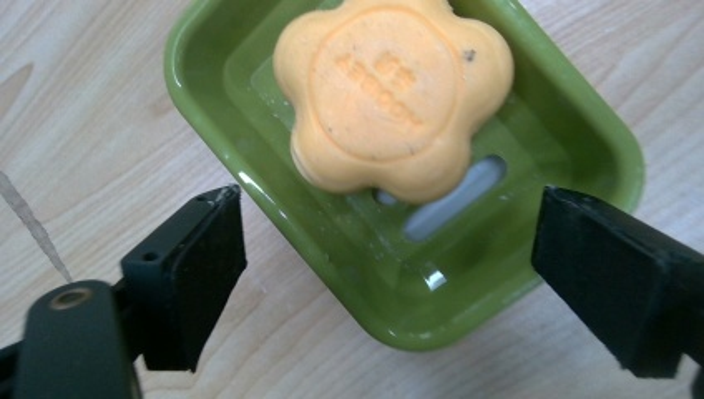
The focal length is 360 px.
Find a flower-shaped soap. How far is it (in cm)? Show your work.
Position in the image: (394, 70)
Edges: (289, 101), (502, 101)
Size in pixels = 502 − 289 = 213 px
Physical size ≈ 5.3 cm
Depth = focal length × physical size / size in pixels = 360 × 5.3 / 213 = 9.0 cm
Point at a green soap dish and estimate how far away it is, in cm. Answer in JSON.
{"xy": [419, 288], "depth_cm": 13.2}
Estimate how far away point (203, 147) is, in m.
0.151
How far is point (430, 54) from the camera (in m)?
0.085
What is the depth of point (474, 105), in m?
0.087
